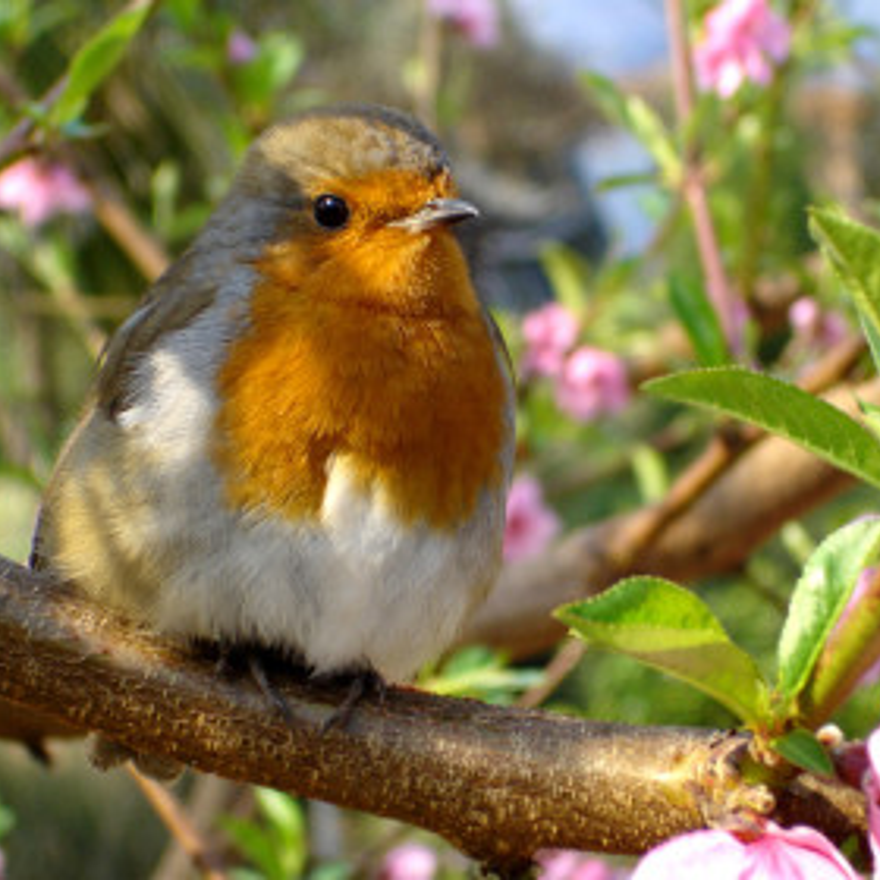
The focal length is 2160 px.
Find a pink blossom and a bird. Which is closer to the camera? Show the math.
Pink blossom: at (39, 190), depth ≈ 69.7 cm
Bird: at (303, 413), depth ≈ 36.8 cm
Depths: 36.8 < 69.7
Answer: bird
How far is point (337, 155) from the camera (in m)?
0.410
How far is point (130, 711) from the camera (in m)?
0.308
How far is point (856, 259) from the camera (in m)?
0.231
